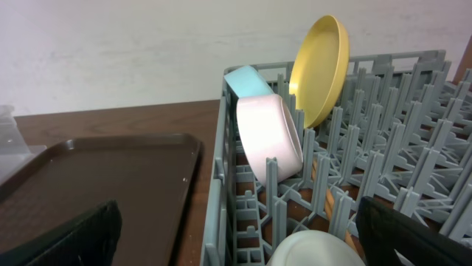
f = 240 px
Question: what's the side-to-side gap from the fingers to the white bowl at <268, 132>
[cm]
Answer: right by 3.6

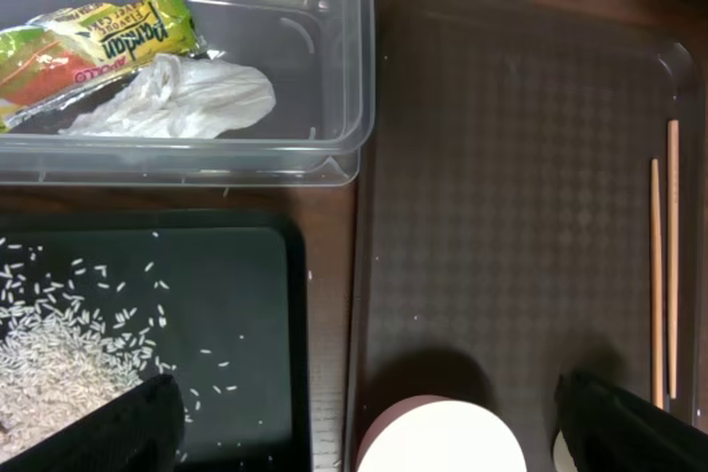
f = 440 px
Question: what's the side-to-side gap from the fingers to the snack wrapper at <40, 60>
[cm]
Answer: left by 19.5

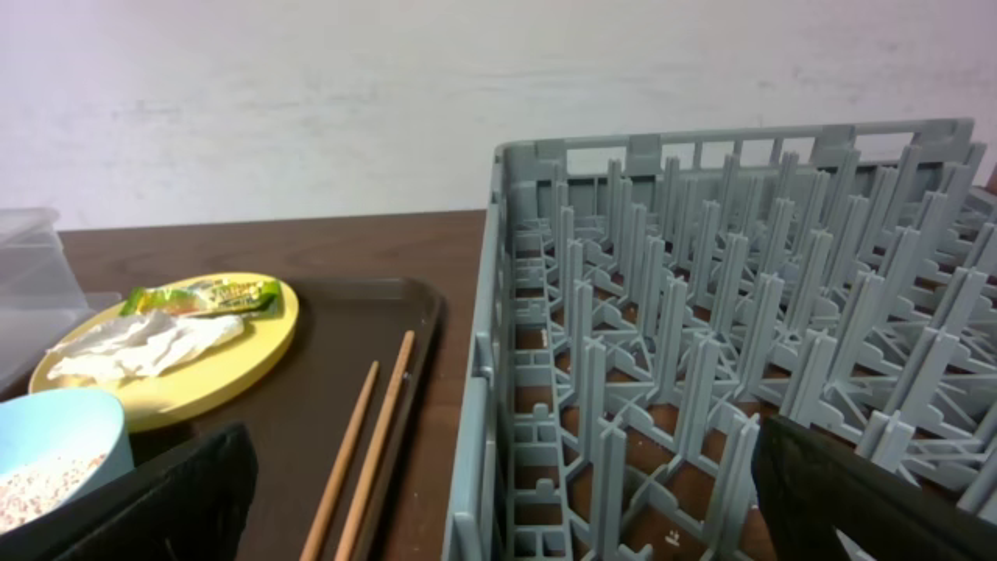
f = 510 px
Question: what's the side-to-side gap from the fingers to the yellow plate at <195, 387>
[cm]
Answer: left by 21.6

